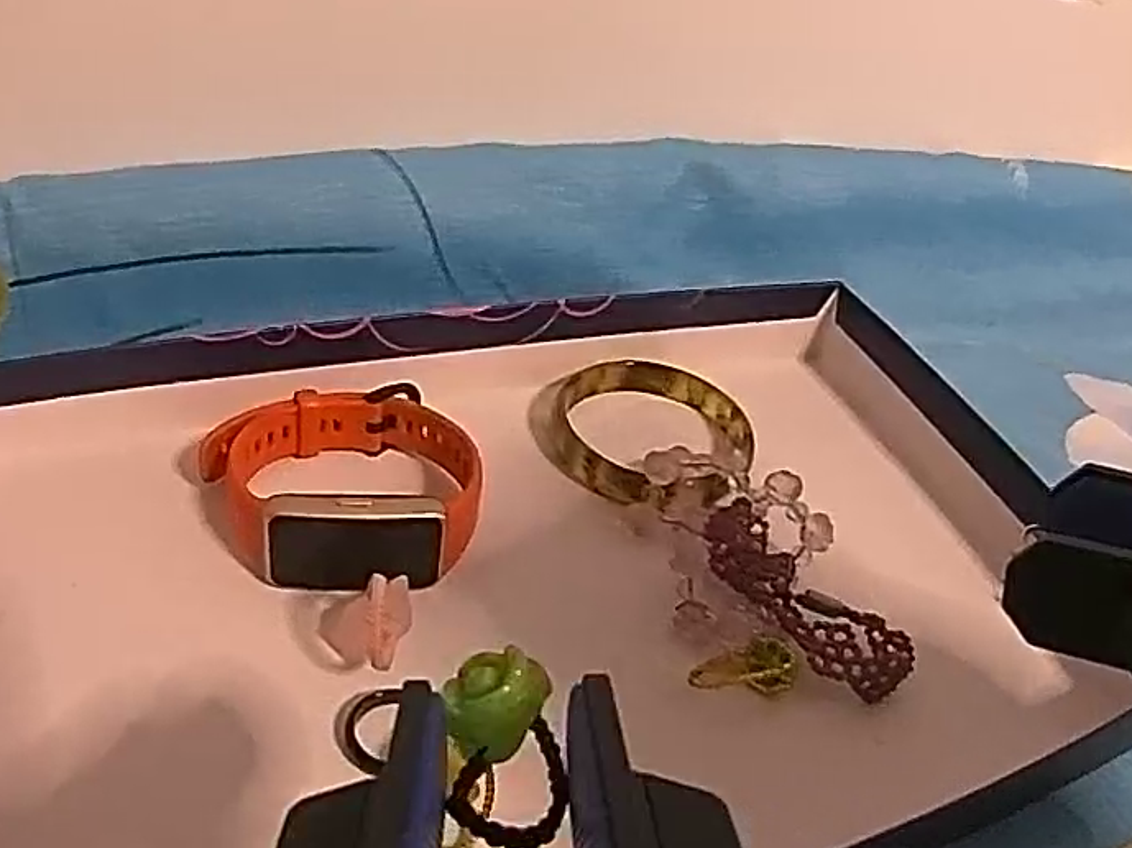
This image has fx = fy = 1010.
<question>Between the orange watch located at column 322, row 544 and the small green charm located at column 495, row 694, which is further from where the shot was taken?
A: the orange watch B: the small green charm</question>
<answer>A</answer>
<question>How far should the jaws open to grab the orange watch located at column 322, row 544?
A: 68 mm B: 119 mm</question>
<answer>A</answer>
